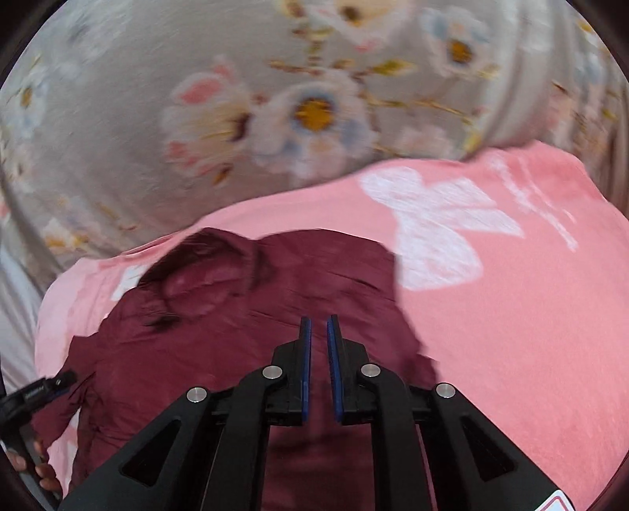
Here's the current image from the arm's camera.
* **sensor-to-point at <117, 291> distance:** 16.1 inches
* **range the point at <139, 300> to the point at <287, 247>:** 10.2 inches
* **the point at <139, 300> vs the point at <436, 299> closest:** the point at <436, 299>
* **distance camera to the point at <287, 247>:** 11.8 inches
